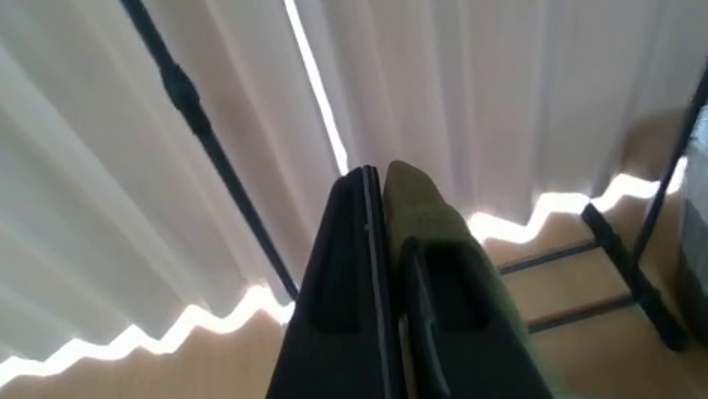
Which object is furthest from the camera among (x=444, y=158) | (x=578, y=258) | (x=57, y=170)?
(x=578, y=258)

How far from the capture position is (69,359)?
1.327 m

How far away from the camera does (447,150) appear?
1.014 m

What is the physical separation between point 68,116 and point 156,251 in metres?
0.390

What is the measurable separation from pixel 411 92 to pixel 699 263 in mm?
644

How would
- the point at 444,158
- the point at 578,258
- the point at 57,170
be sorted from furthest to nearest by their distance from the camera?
the point at 578,258, the point at 444,158, the point at 57,170

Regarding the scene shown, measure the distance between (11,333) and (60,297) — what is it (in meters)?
0.215

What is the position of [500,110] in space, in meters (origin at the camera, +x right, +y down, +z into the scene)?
(0.287, -0.178, 0.985)

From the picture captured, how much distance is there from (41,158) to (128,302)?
0.480 m

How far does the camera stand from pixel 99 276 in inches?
42.95

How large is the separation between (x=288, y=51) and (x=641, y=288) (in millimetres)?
937

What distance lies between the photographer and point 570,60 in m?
0.941

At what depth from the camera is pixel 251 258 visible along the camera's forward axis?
45.77 inches

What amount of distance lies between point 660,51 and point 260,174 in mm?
820

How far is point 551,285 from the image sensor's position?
3.903ft

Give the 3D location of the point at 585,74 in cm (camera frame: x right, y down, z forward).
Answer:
(45.1, -24.6, 97.2)

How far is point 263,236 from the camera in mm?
797

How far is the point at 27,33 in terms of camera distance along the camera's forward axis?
641 mm

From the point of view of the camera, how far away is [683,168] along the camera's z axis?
0.978 m

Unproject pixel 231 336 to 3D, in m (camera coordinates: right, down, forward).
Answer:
(-0.327, 0.362, 1.285)

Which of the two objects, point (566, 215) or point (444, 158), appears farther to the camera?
point (566, 215)

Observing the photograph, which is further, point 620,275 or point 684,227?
point 620,275
